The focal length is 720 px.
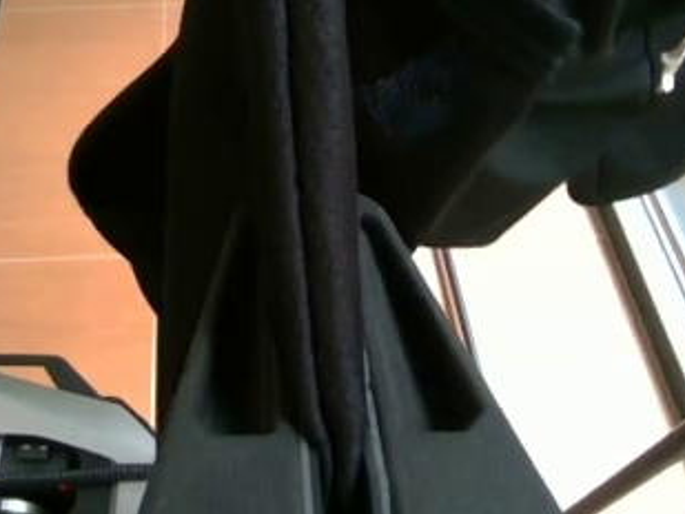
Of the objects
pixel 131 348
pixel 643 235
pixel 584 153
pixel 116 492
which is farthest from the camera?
pixel 643 235

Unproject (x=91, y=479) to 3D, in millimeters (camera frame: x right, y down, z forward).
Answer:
(-336, 300, 933)

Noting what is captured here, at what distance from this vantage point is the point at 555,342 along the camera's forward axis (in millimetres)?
1454

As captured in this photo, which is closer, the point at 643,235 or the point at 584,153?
the point at 584,153

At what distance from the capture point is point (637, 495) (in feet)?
4.244

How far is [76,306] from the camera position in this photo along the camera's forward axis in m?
1.329

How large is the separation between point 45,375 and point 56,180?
0.547 meters

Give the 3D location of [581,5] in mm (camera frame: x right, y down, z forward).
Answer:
(176, -187, 549)

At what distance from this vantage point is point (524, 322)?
147.1 centimetres

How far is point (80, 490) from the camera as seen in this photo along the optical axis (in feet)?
3.077

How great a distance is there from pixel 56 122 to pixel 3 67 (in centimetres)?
22.7

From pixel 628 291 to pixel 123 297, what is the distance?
1027 millimetres

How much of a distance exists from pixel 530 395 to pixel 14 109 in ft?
4.208

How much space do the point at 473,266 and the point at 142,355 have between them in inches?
27.46

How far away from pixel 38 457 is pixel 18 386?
10.8cm

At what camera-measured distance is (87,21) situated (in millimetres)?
1791

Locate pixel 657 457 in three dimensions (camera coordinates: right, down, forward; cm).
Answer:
(25.9, 16.7, 63.3)

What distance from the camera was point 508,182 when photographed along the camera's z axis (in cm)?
76.2

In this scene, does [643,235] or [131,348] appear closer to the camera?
[131,348]

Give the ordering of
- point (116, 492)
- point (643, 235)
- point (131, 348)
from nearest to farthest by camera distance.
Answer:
1. point (116, 492)
2. point (131, 348)
3. point (643, 235)

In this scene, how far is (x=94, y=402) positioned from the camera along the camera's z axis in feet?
3.254

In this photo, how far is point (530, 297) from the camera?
1.508 metres
